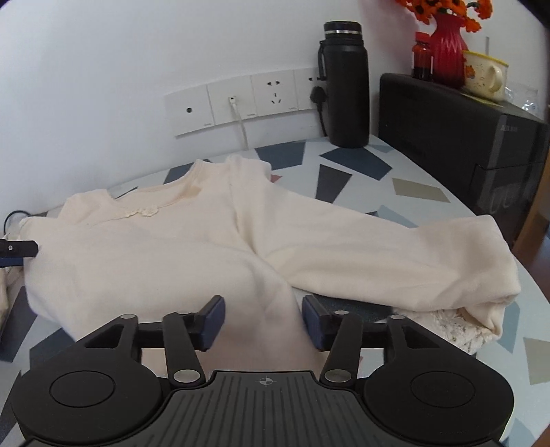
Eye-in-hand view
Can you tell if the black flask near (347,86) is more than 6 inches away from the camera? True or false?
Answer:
true
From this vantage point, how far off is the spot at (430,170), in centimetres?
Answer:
It's about 36.3 centimetres away.
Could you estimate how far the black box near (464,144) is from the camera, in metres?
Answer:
Depth: 0.273 metres.
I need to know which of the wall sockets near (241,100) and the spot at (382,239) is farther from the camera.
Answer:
The wall sockets near (241,100) is farther.
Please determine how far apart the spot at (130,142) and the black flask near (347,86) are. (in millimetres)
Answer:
I'd say 432 millimetres.
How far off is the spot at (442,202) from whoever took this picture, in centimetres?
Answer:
Around 29.1 centimetres.
